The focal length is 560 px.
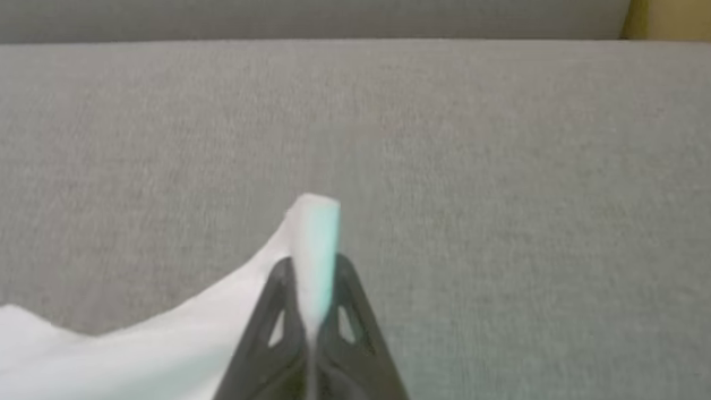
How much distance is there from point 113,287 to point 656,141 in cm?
22.8

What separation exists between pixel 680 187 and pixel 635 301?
0.197 feet

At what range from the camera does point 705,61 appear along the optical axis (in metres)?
0.286

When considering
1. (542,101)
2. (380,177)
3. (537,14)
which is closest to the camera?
(380,177)

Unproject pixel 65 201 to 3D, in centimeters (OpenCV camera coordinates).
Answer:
(-11.8, 0.0, 21.7)

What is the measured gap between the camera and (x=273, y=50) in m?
0.289

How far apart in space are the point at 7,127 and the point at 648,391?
0.277 meters

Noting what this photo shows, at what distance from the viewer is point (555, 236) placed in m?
0.215

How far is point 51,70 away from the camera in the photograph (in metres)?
0.272

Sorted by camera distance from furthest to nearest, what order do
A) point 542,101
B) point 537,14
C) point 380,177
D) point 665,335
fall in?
point 537,14 → point 542,101 → point 380,177 → point 665,335

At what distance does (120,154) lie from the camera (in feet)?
0.765

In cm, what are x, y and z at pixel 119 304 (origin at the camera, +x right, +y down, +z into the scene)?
(-8.4, 3.7, 19.1)

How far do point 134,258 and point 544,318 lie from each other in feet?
0.488

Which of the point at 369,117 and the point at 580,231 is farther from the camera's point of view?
the point at 369,117

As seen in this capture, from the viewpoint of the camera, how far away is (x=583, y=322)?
0.196 metres

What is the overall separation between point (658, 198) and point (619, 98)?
0.058m

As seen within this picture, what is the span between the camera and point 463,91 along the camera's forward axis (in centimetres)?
26.6

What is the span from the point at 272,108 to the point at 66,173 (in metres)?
0.094

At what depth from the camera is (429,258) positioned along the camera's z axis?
207 millimetres

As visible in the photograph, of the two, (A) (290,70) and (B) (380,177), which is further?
(A) (290,70)

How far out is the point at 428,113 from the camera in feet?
0.838

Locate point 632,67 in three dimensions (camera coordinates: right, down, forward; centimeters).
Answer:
(13.1, -6.3, 28.1)

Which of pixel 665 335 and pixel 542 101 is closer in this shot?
pixel 665 335
